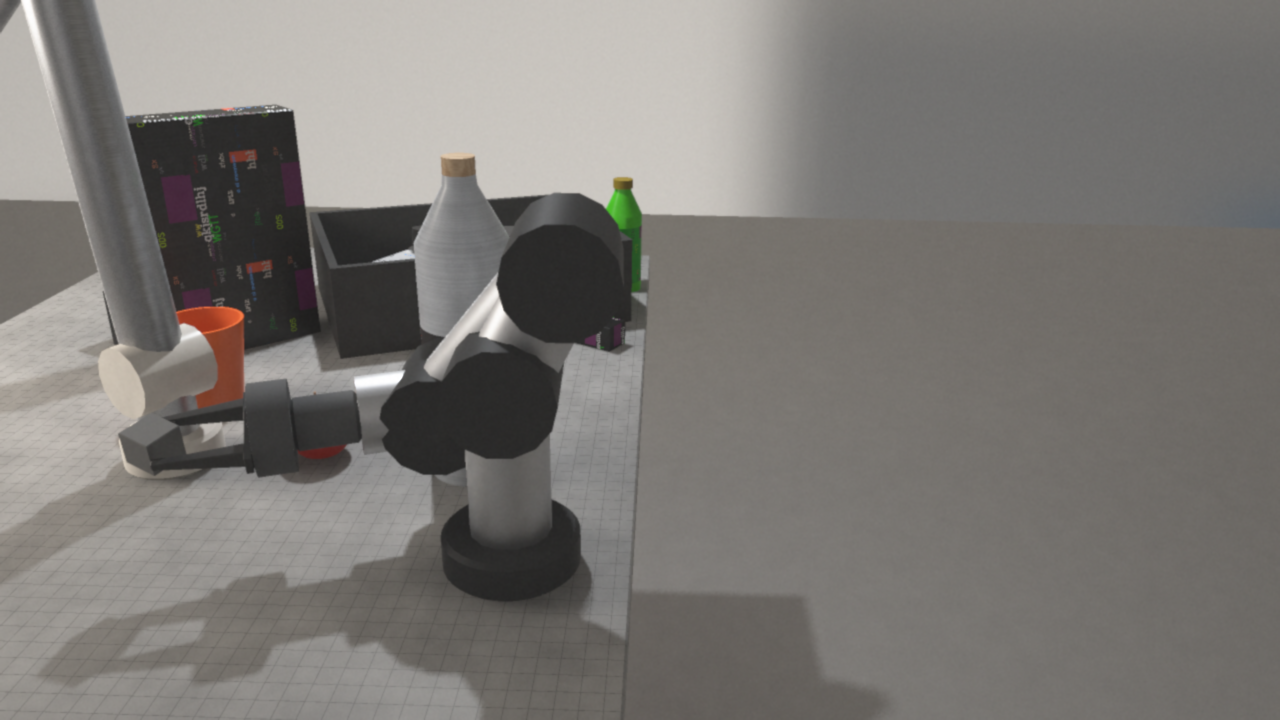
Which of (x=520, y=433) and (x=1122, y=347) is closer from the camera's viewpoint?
(x=520, y=433)

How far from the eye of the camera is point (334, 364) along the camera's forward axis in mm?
1179

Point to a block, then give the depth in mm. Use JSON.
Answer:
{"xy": [151, 442], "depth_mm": 726}

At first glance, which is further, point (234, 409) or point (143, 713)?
point (234, 409)

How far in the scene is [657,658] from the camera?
2064 millimetres

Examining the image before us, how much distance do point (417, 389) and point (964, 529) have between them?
84.18 inches

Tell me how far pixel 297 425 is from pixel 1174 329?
13.666ft

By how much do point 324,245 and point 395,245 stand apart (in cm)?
22.4

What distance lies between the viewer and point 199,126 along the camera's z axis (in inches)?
43.32

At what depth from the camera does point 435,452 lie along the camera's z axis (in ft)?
2.567

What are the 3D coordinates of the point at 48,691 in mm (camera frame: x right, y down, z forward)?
(-409, 229, 648)

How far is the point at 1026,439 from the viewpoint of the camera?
305.9cm

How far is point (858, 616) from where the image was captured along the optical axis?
2.209 meters

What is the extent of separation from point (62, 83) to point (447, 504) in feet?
1.611

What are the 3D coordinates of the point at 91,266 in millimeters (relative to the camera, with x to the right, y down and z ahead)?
(-2688, -458, 4594)

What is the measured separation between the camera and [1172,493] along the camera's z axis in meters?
2.756

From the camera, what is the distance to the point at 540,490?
2.455 ft

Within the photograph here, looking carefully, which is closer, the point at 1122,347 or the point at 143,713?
the point at 143,713
